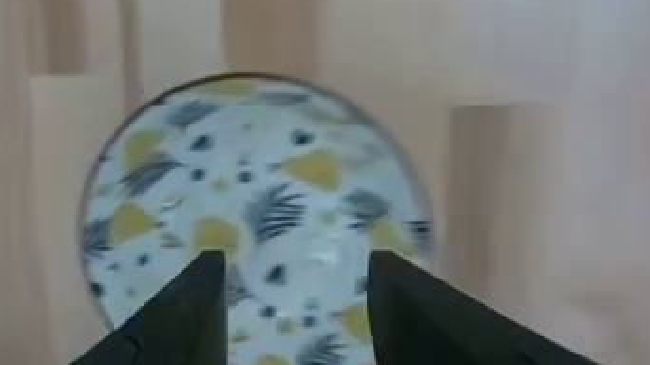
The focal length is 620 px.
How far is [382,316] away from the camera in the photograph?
9.7 cm

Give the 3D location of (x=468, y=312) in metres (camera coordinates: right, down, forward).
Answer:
(0.018, 0.017, 0.083)

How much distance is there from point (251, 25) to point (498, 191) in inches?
4.60

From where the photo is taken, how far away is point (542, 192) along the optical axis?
0.254 metres

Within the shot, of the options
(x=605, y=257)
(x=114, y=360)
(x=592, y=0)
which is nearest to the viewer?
(x=114, y=360)

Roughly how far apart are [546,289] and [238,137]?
0.460 ft

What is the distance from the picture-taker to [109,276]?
0.232 m

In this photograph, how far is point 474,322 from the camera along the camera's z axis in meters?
0.080

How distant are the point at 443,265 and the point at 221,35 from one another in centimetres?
13.0

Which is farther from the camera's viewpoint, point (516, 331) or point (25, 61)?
point (25, 61)

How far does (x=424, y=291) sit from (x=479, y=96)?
16.9cm

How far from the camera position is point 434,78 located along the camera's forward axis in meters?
0.245

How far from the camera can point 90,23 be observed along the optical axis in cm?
24.3

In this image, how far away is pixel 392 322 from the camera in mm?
94

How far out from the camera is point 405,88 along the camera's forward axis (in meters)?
0.246

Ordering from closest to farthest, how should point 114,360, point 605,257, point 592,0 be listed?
1. point 114,360
2. point 592,0
3. point 605,257

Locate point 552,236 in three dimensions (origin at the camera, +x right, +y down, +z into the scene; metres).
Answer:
(0.088, 0.021, 0.258)

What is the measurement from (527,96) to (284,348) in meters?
0.131

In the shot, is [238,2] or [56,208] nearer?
[238,2]

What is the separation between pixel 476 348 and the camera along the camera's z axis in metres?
0.073

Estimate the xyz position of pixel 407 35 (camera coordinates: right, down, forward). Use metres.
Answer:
(0.031, -0.056, 0.241)

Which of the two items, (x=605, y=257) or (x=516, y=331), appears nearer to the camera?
(x=516, y=331)

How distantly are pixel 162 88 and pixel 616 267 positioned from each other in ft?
0.636
